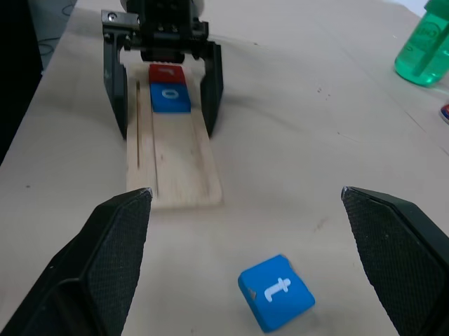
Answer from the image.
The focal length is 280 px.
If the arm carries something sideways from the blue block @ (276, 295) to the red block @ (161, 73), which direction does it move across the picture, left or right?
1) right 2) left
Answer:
2
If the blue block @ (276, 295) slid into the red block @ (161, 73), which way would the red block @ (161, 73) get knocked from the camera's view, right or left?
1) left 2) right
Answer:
1
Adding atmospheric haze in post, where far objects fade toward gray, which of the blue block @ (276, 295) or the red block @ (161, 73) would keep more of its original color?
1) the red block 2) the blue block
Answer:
2
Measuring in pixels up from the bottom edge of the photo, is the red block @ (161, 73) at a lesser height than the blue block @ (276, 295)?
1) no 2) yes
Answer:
1
